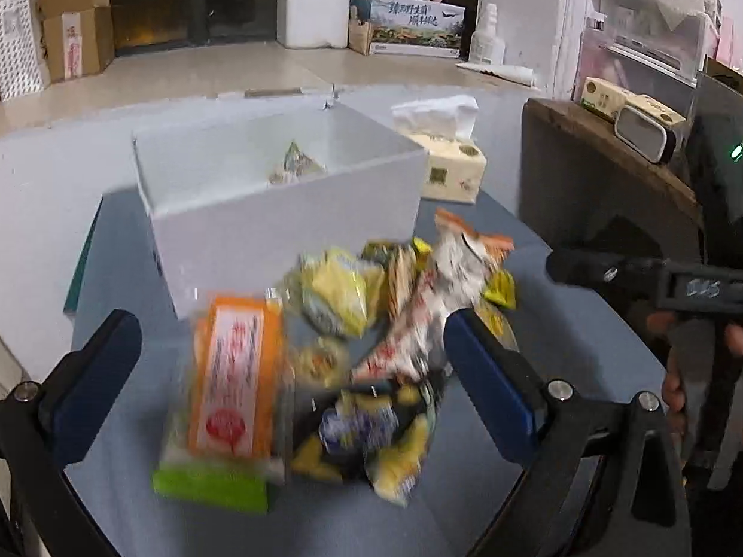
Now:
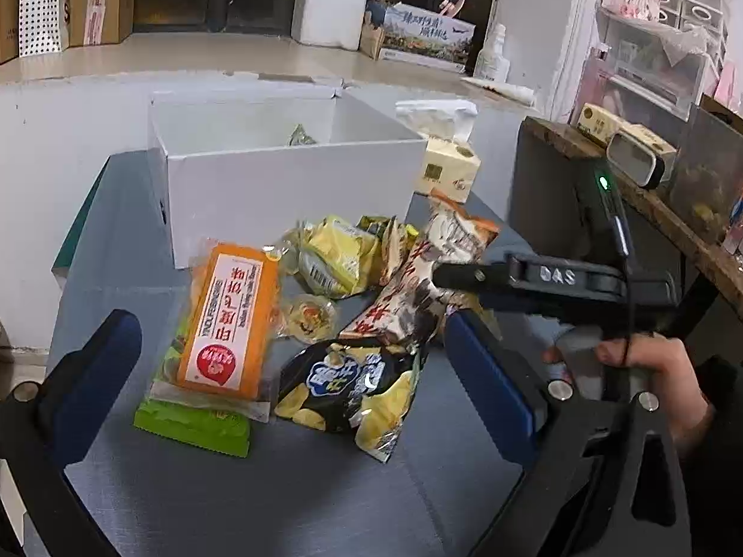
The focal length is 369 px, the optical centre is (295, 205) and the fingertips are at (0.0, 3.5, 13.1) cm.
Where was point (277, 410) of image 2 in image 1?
[292, 467]
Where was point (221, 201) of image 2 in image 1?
[214, 251]
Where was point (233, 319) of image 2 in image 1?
[239, 379]
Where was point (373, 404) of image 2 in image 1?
[389, 455]
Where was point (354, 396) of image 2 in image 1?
[368, 449]
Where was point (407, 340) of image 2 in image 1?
[420, 382]
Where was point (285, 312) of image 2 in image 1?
[292, 361]
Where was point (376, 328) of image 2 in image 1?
[388, 368]
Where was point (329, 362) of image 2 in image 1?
[341, 415]
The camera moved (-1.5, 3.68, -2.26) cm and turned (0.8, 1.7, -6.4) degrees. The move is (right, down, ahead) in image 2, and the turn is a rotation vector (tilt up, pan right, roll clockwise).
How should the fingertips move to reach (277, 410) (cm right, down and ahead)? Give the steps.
Match in image 1: (292, 467)
Lens distortion: too large to triangulate
Estimated depth: about 22.3 cm
Right of the camera: about -1.2 cm
Down from the camera: about 14.0 cm
Offset = (right, down, depth) - fingertips = (-1.2, 14.0, 22.3) - (0.0, 3.5, 13.1) = (-1.2, 10.5, 9.2) cm
Between the fingers? no
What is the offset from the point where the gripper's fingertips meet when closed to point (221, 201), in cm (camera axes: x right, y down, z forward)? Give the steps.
Match in image 1: (214, 251)
Lens distortion: small
Corrected for the turn = (214, 251) rotated by (-0.8, -1.7, 6.4) degrees = (197, 247)
Shift in y = 247 - 201 = 46 px
Pixels from centre = 247 - 205 = 42 px
Depth = (focal length * move down - pixels from centre * move ahead) / shift = (369 * 3.68 - 42 * (-2.26)) / 46 = (1357.92 - (-94.92)) / 46 = 1452.84 / 46 = 31.6 cm
Right of the camera = (x - centre x) * depth / focal length = (221 - 295) * 31.6 / 369 = -6.3 cm
Down from the camera = (y - centre y) * depth / focal length = (201 - 205) * 31.6 / 369 = -0.3 cm
Offset = (right, down, depth) - fingertips = (-6.3, -0.3, 31.6) - (0.0, 3.5, 13.1) = (-6.3, -3.8, 18.5) cm
Between the fingers? no
